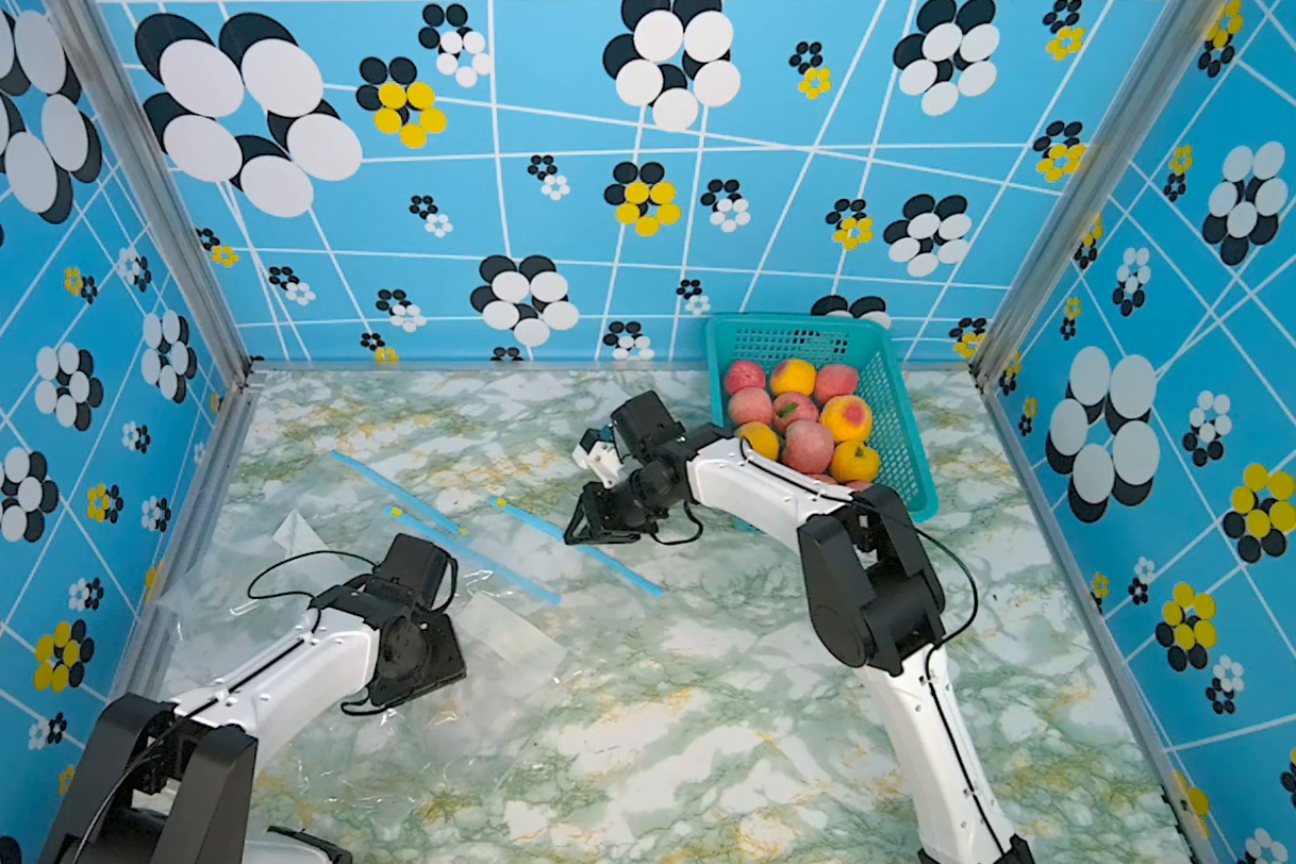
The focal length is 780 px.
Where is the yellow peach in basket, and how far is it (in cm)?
(796, 376), 113.9 cm
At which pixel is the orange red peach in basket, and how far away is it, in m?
(847, 417), 1.078 m
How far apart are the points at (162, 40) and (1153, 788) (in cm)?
136.1
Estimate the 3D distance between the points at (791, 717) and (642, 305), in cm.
61.5
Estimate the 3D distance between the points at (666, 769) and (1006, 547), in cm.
53.5
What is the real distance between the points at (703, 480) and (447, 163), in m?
0.544
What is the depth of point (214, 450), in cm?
118.1
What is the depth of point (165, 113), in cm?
94.5
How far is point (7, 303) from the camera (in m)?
0.774
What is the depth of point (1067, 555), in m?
1.071
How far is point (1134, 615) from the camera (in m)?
0.943
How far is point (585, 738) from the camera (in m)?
0.868
